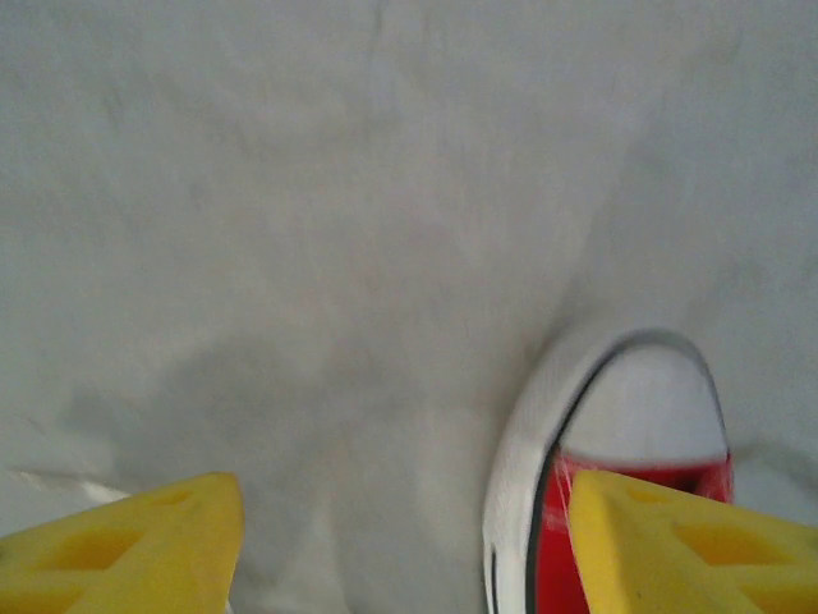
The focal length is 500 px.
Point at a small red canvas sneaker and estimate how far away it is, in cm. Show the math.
Location: (623, 402)
Opposite edges: (493, 468), (730, 468)
Apparent size = 730 - 493 = 237 px
Physical size ≈ 8.2 cm
Distance = focal length · physical size / apparent size = 500 · 8.2 / 237 = 17.3 cm
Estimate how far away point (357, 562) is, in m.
0.168
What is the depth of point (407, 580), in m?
0.172
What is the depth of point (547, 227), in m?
0.223
